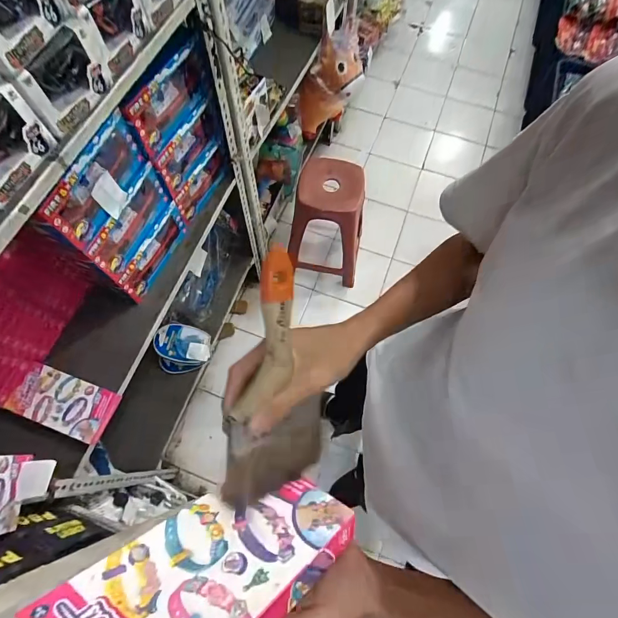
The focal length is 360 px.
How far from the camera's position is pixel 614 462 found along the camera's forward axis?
0.841 feet

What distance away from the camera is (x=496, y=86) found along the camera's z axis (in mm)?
2253

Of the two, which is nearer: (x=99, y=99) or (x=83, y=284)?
(x=99, y=99)

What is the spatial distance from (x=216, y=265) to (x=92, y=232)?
27.75 inches

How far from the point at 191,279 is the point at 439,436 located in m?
1.144

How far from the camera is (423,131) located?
6.944ft

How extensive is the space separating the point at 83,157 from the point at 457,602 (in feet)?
2.530

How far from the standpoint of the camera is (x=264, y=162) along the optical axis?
145.6 centimetres

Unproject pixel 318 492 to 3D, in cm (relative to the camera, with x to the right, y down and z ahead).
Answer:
(0.9, 16.5, 32.1)

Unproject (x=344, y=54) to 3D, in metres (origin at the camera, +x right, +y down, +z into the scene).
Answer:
(0.132, -0.953, 1.334)

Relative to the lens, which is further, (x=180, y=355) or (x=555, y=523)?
(x=180, y=355)

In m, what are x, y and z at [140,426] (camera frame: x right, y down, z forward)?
(-0.612, 0.428, 1.296)

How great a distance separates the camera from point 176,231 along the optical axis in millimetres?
932

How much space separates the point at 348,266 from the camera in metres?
1.667

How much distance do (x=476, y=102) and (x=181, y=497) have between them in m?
2.576

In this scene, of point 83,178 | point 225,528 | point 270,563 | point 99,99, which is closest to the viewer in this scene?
point 270,563

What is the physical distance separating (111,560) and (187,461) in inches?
49.19

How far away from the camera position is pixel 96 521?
729 millimetres

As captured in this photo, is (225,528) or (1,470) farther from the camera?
(1,470)

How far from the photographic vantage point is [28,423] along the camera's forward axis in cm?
73.2

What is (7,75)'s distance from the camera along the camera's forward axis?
0.401 metres

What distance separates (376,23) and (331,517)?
2.546 metres

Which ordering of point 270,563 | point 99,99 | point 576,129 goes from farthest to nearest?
1. point 99,99
2. point 270,563
3. point 576,129
